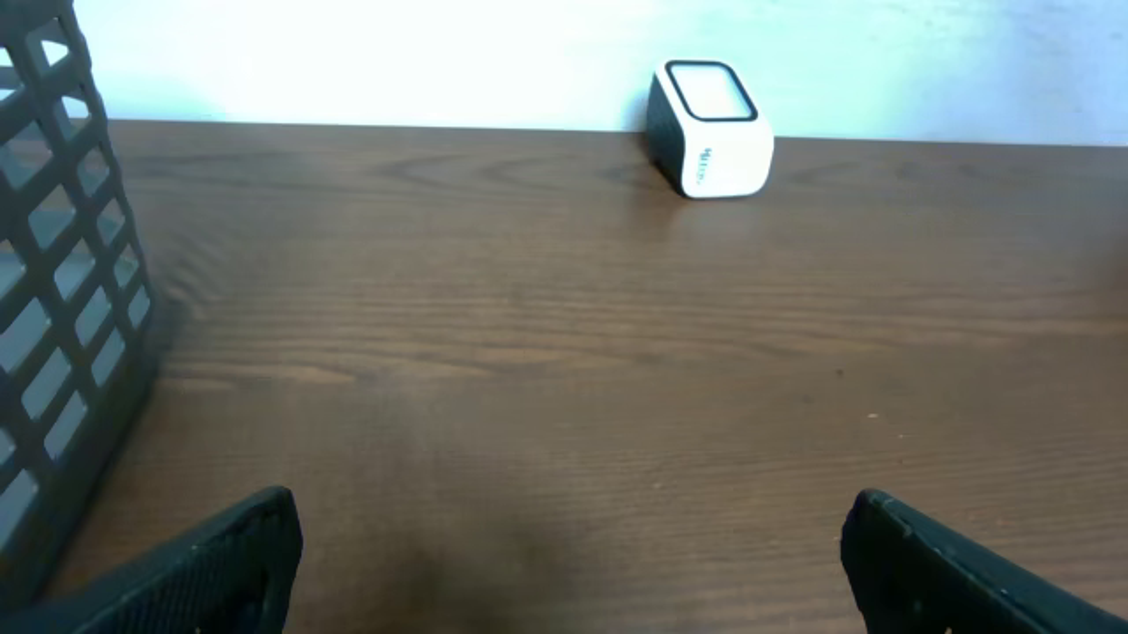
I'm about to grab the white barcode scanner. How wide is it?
approx. 11.5 cm

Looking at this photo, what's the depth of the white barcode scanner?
approx. 48.1 cm

